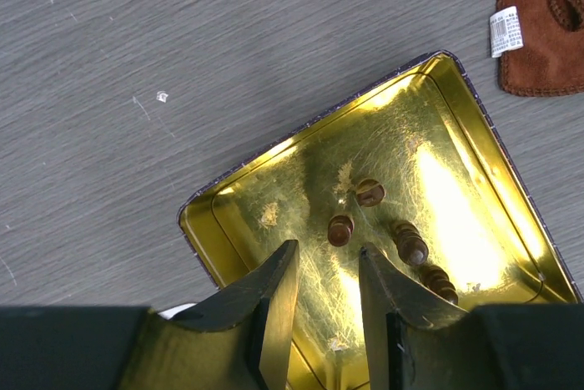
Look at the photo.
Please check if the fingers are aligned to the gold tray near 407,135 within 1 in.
no
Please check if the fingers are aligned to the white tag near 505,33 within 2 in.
no
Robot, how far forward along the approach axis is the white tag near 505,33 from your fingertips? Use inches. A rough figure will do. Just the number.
5
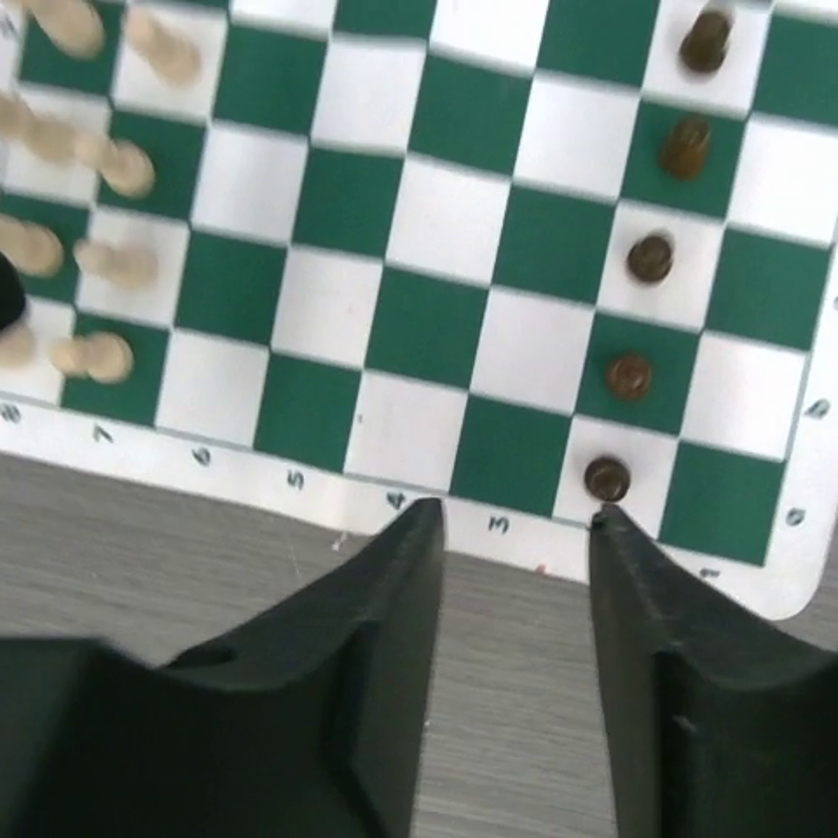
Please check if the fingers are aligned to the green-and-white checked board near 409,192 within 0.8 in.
no
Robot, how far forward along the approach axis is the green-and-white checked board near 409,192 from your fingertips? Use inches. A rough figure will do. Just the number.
6
